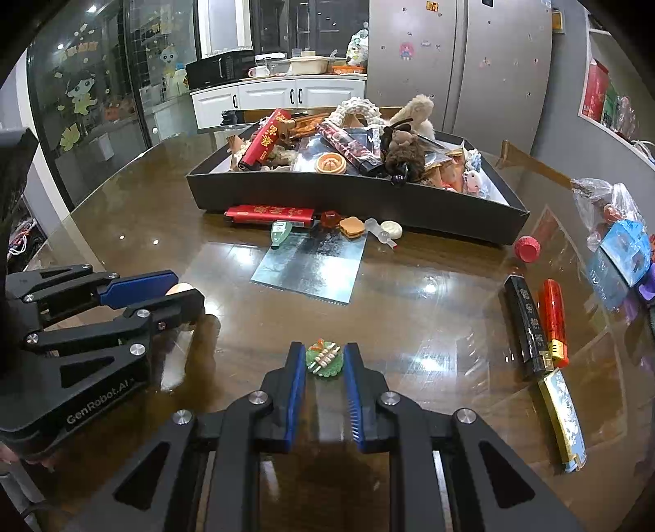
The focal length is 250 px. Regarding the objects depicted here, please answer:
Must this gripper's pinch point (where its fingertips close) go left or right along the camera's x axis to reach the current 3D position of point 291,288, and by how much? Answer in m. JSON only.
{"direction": "left", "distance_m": 0.022}

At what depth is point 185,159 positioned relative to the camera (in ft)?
1.12

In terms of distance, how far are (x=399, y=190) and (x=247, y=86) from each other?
1795 mm

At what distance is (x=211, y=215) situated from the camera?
22.5 centimetres

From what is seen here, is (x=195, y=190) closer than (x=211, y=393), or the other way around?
(x=211, y=393)

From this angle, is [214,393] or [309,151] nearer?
[214,393]

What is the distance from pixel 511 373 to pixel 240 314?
0.18 m

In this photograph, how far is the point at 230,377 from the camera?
5.04 inches

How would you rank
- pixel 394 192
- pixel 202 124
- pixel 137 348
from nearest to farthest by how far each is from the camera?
pixel 137 348, pixel 394 192, pixel 202 124

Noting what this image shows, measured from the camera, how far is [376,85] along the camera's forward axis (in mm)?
879

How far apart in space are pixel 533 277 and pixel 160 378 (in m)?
0.30

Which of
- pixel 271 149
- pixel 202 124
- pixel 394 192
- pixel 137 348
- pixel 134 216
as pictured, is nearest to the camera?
pixel 137 348

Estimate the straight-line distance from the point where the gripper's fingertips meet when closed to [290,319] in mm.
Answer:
34

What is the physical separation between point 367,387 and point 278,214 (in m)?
0.15

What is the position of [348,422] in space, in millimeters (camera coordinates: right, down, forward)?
(13, 71, 112)

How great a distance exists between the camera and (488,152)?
0.93 meters

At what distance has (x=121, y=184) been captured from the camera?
1.047 ft

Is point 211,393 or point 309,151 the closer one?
point 211,393

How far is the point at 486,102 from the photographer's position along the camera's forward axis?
0.75m

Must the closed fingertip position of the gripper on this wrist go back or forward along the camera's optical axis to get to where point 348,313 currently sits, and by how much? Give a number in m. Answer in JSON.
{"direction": "forward", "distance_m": 0.025}

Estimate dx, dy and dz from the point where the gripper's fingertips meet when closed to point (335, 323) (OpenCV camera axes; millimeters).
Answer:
(6, -12, 21)

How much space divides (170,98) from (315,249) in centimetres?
237.5

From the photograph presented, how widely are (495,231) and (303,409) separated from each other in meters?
0.20

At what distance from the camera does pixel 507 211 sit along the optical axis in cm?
16.3

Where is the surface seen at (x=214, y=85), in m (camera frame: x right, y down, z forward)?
(-0.795, -1.451, 1.293)

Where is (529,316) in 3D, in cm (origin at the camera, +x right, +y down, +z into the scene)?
(14.1, 2.3, 12.8)

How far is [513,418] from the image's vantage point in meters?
0.10
